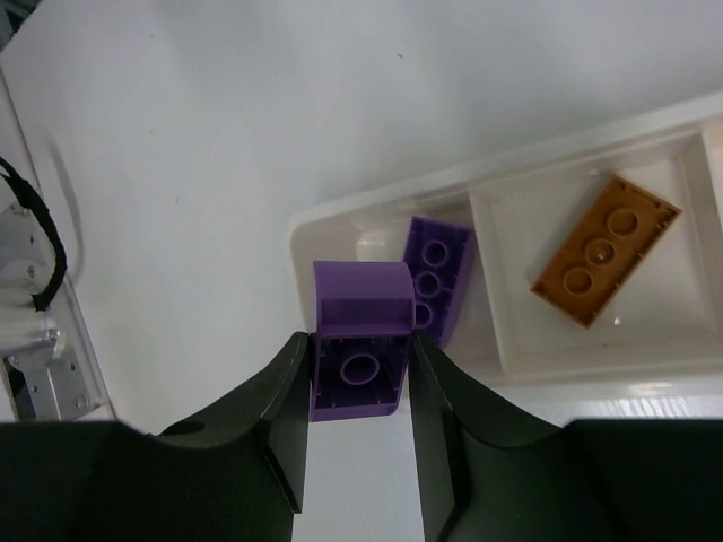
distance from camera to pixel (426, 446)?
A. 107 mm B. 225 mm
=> A. 107 mm
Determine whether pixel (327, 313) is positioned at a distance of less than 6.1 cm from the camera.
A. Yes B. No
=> B. No
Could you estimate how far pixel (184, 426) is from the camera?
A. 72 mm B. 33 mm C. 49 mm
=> A. 72 mm
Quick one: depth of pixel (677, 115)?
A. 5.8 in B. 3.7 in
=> A. 5.8 in
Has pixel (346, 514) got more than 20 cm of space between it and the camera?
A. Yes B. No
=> A. Yes
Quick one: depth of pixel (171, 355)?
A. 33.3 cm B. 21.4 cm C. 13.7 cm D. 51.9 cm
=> A. 33.3 cm
